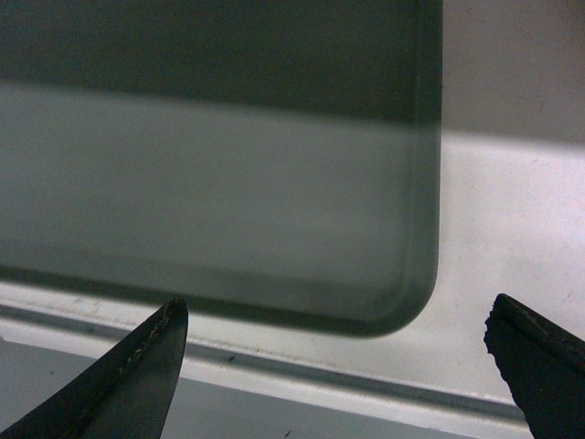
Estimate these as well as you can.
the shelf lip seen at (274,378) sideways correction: 0.02 metres to the left
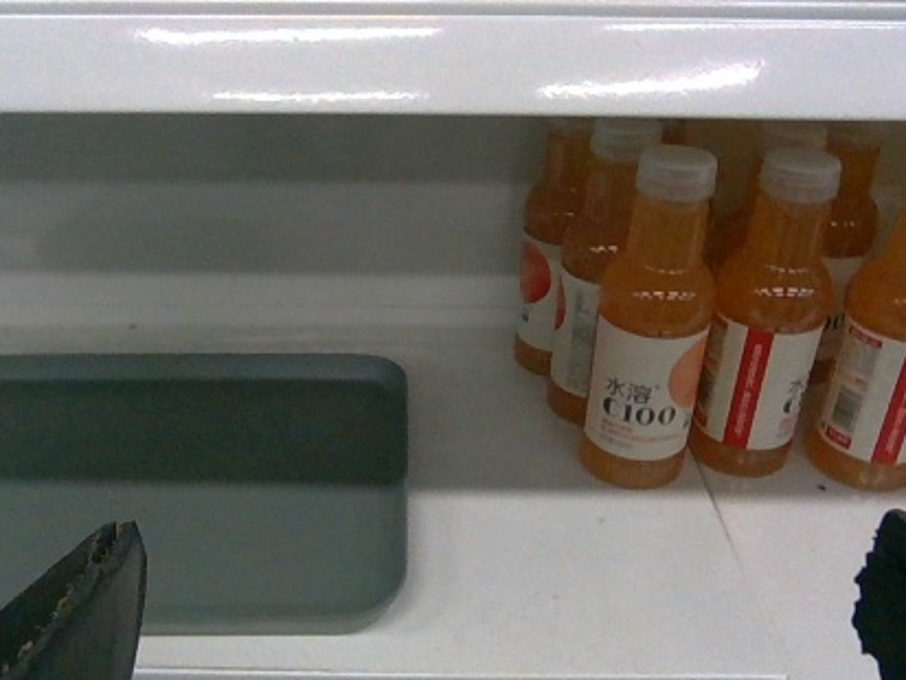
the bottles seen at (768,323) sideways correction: 0.18 metres to the right
